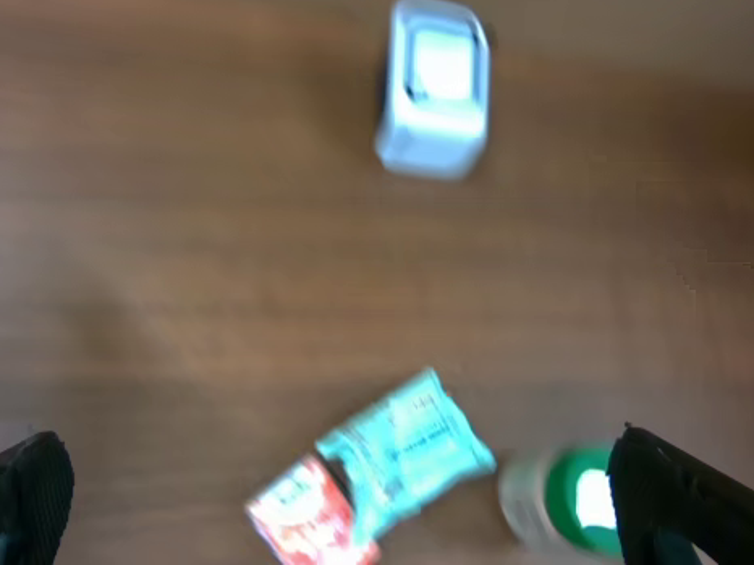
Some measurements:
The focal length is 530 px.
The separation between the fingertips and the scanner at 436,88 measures 41.7 cm.
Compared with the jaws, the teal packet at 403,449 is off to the right.
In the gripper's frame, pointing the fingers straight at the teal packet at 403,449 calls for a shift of 4.1 cm right and 20.6 cm down.
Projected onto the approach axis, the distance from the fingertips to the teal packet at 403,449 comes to 21.3 cm.
